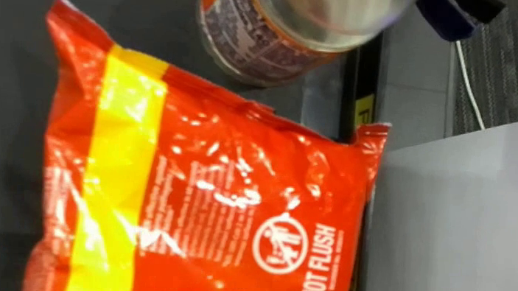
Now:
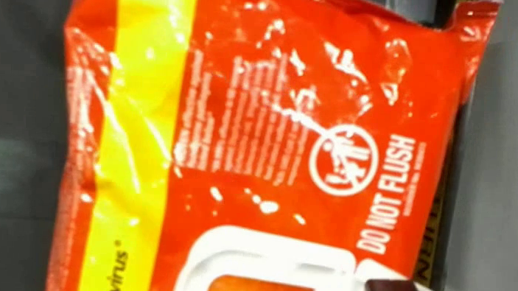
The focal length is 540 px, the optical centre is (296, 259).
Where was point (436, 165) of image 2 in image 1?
[352, 249]
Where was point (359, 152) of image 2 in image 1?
[292, 238]
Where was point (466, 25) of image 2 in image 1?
[365, 141]
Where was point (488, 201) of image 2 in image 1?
[386, 284]
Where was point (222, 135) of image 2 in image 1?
[179, 225]
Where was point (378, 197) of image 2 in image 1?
[309, 274]
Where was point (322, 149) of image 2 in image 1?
[263, 236]
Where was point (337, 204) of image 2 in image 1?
[276, 281]
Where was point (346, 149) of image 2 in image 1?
[282, 236]
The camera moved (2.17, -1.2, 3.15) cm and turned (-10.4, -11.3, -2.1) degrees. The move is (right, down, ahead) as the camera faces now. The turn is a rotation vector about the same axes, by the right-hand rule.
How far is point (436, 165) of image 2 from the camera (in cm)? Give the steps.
In image 1: (352, 249)
Lens distortion: small
Corrected for the turn = (352, 249) rotated by (10.4, 11.3, 2.1) degrees = (468, 151)
Parallax in x = 468 − 436 = 32 px
Pixels from centre = 468 − 296 = 172 px
Depth = (focal length × move right − pixels from centre × move ahead) ÷ parallax = (540 × 2.17 − 172 × 3.15) ÷ 32 = (1171.8 − 541.8) ÷ 32 = 630 ÷ 32 = 19.7 cm
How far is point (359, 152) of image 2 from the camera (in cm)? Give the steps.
In image 1: (292, 238)
Lens distortion: small
Corrected for the turn = (292, 238) rotated by (10.4, 11.3, 2.1) degrees = (404, 138)
Parallax in x = 404 − 359 = 45 px
Pixels from centre = 404 − 296 = 108 px
Depth = (focal length × move right − pixels from centre × move ahead) ÷ parallax = (540 × 2.17 − 108 × 3.15) ÷ 45 = (1171.8 − 340.2) ÷ 45 = 831.6 ÷ 45 = 18.5 cm
